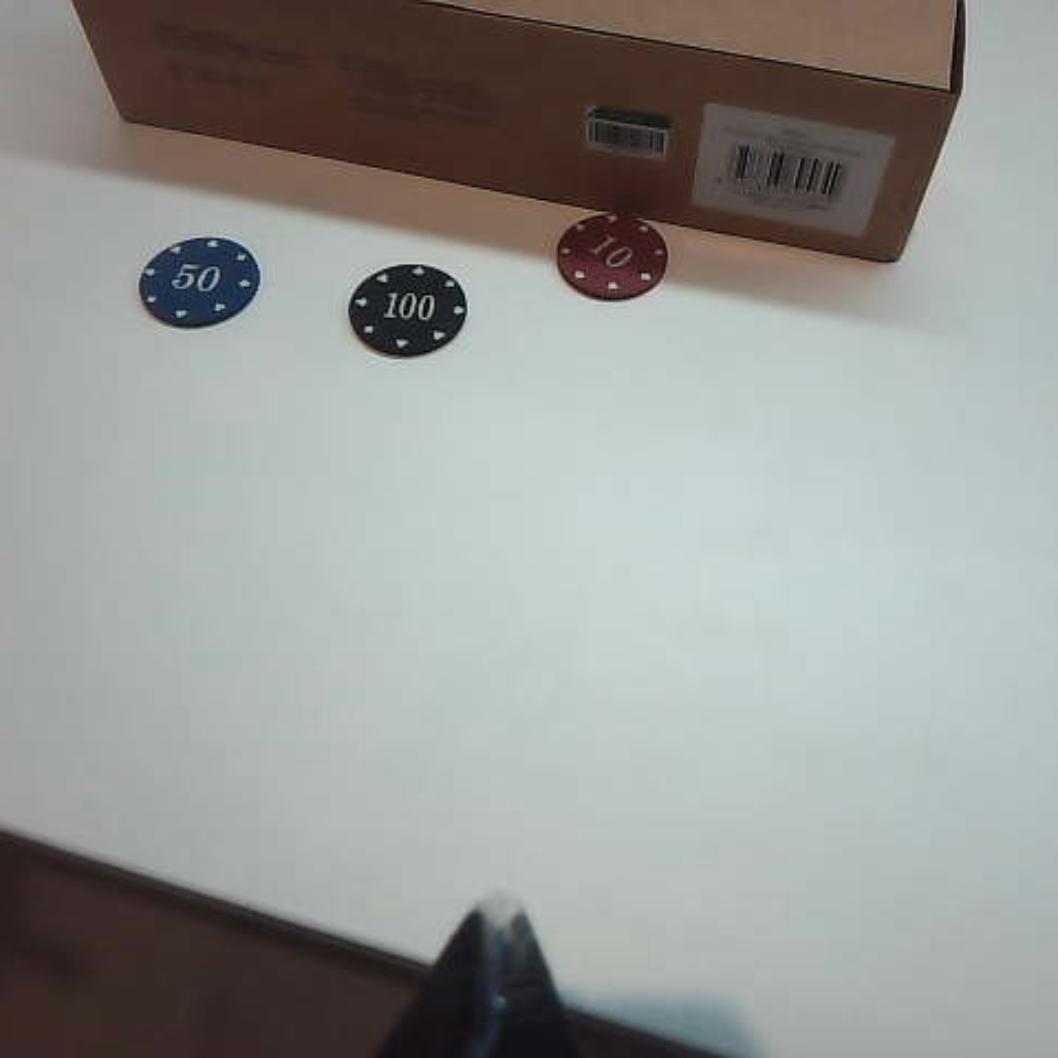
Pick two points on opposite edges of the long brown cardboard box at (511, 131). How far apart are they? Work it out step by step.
Real size ≈ 27.0 cm
Endpoints: (179, 131), (948, 131)
Size in the image = 948 − 179 = 769 px
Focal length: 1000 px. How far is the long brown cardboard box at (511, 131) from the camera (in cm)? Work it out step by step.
Distance from the camera = focal length × real size / size in the image = 1000 × 27.0 / 769 = 35.1 cm
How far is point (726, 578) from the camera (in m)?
0.285
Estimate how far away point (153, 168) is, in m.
0.364
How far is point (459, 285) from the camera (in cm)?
33.8
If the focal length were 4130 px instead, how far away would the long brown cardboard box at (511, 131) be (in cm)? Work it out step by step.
Distance from the camera = focal length × real size / size in the image = 4130 × 27.0 / 769 = 145.0 cm
